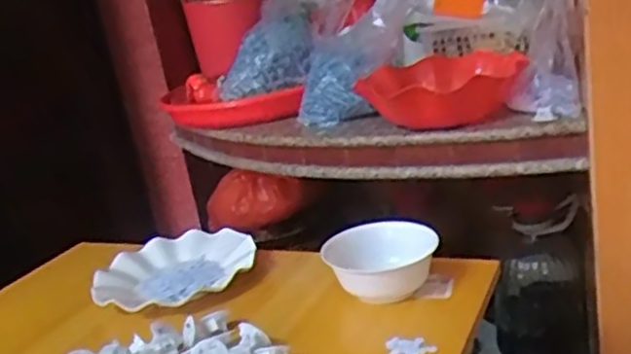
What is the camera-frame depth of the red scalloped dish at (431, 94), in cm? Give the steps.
Opposite edges: (354, 86), (524, 69)
Actual span parallel to the image plane ≈ 23.5 cm
Span in pixels = √((524 − 354)² + (86 − 69)²) = 171 px
Focal length ≈ 670 px
Distance from the camera = focal length × actual span / span in pixels = 670 × 23.5 / 171 = 92.1 cm
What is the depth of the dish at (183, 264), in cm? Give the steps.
Opposite edges: (90, 288), (255, 252)
Actual span parallel to the image plane ≈ 19.6 cm
Span in pixels = √((255 − 90)² + (288 − 252)²) = 169 px
Distance from the camera = focal length × actual span / span in pixels = 670 × 19.6 / 169 = 77.7 cm
